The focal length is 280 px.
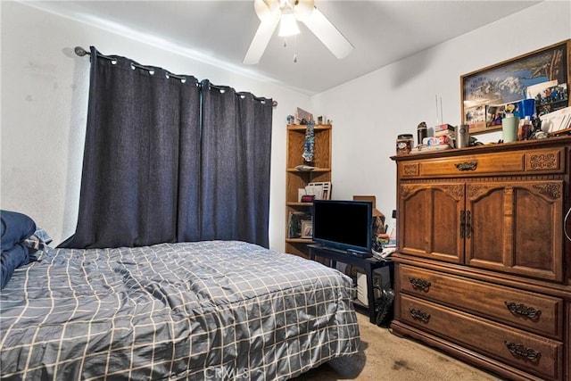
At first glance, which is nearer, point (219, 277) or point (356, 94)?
point (219, 277)

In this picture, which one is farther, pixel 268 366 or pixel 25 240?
pixel 25 240

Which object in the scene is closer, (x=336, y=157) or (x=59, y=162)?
(x=59, y=162)

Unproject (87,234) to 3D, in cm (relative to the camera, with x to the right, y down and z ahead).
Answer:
(-155, 34, 220)

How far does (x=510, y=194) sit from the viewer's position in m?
1.69

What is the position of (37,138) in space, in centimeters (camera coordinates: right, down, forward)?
(-187, -39, 211)

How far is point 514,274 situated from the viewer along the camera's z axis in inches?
65.7

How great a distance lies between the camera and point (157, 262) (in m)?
1.82

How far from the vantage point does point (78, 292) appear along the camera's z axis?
4.14 feet

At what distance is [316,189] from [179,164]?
169cm

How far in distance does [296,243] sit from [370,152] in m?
1.44

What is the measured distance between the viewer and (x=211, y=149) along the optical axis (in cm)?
288

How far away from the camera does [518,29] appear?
210 cm

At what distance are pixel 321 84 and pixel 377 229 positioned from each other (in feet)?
6.35

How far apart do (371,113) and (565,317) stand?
2332 millimetres

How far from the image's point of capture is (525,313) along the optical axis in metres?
1.61

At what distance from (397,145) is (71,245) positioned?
9.03ft

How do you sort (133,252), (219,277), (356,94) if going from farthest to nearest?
(356,94) → (133,252) → (219,277)

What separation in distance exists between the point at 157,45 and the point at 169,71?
277 mm

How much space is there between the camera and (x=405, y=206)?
2246 millimetres

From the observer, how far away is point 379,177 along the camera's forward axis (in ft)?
10.0

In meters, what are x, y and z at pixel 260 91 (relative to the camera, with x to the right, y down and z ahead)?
(-0.30, -1.20, 3.39)

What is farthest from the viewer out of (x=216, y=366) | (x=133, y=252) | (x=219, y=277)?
(x=133, y=252)
